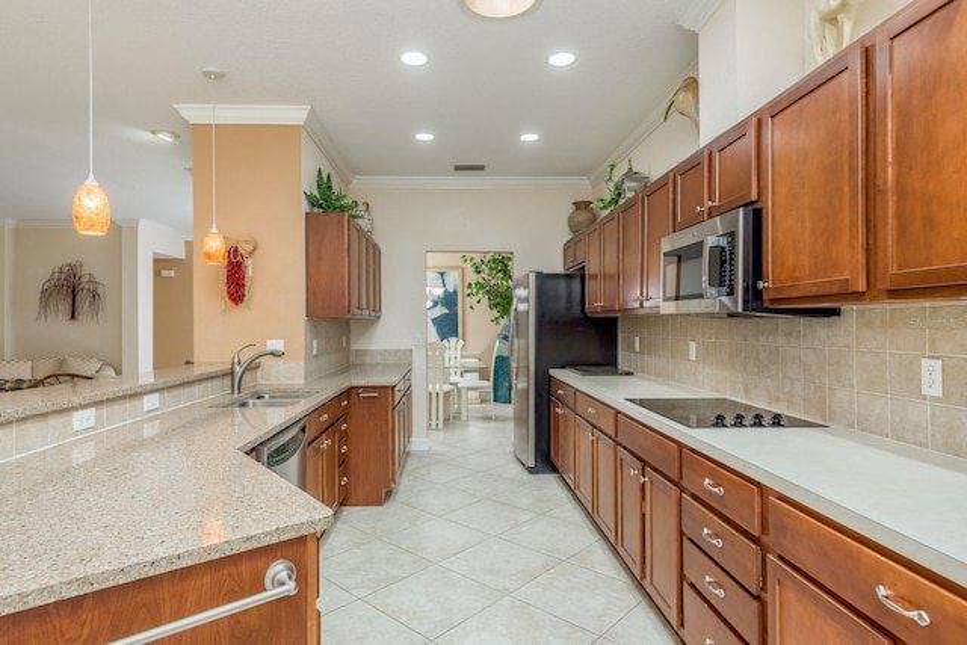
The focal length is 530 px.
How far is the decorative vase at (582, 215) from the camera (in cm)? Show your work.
Edge pixels: (578, 200), (578, 232)
Actual size ≈ 31.3 cm
Size in the image = 232 − 200 = 32 px
Distance from the camera = focal length × actual size ÷ size in the image = 530 × 31.3 ÷ 32 = 518.4 cm
